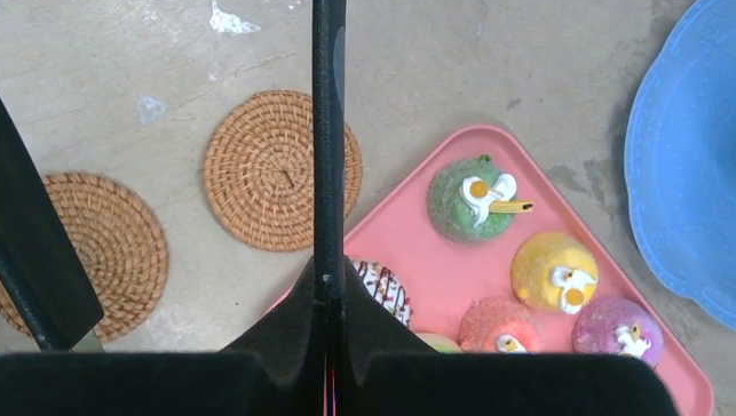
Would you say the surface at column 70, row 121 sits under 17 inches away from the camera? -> yes
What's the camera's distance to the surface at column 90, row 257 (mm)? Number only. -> 288
